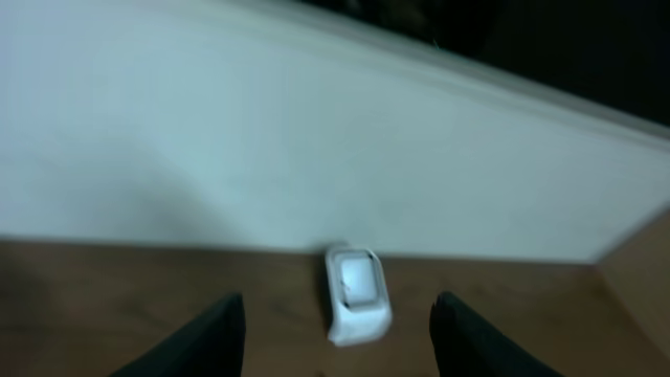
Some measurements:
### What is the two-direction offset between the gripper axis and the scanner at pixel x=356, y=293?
right: 0.028 m, then down: 0.292 m

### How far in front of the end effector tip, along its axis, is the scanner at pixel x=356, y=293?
about 0.317 m

